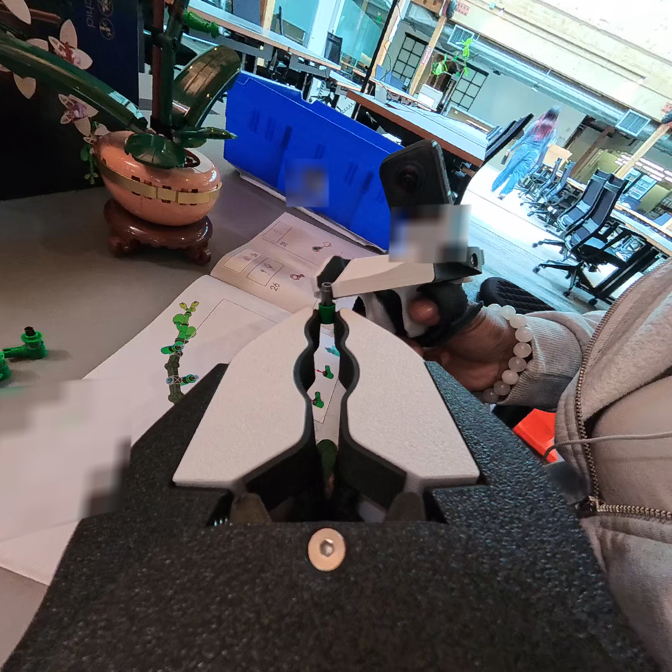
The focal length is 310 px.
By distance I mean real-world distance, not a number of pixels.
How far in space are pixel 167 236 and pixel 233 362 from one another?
0.627 feet

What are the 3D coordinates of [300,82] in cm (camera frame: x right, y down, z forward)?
(-41.5, -281.1, 340.8)

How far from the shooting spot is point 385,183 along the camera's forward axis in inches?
9.44

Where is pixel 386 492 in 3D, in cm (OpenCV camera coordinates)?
(1.1, 3.4, 6.9)

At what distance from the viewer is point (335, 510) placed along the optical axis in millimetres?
135

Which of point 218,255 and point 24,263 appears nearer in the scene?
point 24,263

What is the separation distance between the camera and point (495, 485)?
0.210ft

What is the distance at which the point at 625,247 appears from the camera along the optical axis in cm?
351.5

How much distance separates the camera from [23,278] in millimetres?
188

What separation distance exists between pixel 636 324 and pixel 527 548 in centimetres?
23.6

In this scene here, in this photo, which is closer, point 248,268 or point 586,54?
point 248,268

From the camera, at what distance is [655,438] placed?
0.179 m

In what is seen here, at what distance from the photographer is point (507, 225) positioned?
4.397 m

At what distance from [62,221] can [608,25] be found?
7.188m

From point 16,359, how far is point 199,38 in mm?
3029

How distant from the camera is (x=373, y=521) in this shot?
142 mm

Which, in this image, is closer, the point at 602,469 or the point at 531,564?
the point at 531,564
